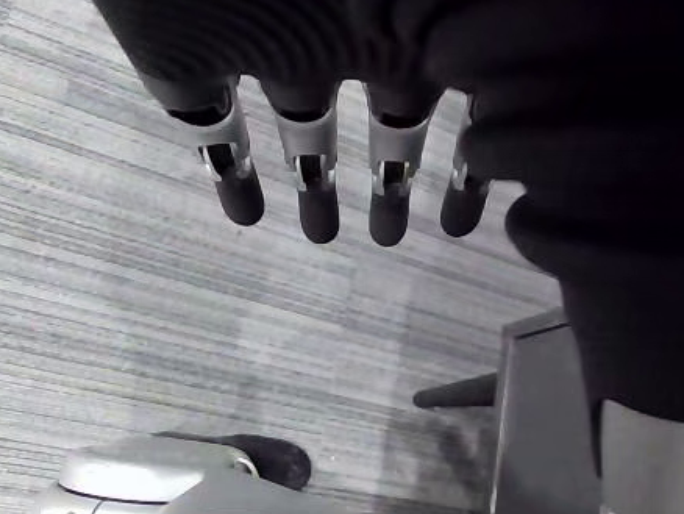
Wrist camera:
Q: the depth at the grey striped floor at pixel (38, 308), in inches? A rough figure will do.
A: The z-distance from the camera to the grey striped floor at pixel (38, 308) is 21 in.
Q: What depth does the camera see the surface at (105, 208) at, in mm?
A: Along the camera's viewing axis, the surface at (105, 208) is 589 mm out.
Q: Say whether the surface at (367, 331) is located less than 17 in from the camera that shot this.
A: No.
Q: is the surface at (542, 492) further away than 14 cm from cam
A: Yes.
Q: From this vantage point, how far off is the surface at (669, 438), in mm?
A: The surface at (669, 438) sits 53 mm from the camera.
